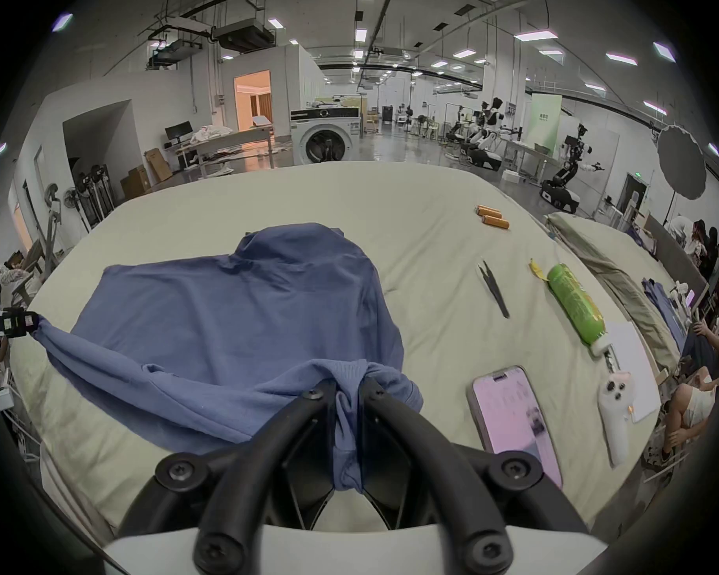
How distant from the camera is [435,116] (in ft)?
19.380

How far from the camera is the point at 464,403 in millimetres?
195

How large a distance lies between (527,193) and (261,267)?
13.720ft

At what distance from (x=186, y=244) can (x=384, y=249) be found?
43.9cm

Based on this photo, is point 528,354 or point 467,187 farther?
point 467,187

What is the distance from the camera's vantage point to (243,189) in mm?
641

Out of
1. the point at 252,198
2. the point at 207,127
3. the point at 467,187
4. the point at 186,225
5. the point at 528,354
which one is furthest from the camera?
the point at 207,127

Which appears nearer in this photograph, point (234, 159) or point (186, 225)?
point (186, 225)

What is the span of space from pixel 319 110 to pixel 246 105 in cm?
602.9

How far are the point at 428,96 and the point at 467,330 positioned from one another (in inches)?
335.27

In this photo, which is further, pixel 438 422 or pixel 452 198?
pixel 452 198

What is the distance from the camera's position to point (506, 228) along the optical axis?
481mm

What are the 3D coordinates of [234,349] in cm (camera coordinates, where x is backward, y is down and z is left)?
(-23.4, 7.5, 14.9)

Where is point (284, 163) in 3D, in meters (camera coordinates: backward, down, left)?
(-3.319, -2.124, 1.284)

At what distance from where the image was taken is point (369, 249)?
380 millimetres

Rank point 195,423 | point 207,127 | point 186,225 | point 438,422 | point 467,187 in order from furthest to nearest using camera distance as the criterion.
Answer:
1. point 207,127
2. point 467,187
3. point 186,225
4. point 438,422
5. point 195,423

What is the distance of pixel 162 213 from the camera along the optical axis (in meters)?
0.568

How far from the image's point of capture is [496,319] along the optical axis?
27.3 cm

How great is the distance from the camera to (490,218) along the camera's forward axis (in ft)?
1.589

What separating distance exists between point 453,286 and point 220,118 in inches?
296.10

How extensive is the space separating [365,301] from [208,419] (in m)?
0.201

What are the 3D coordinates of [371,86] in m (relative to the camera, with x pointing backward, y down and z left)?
(-5.358, -6.574, -0.461)

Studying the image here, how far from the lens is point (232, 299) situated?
0.289 metres
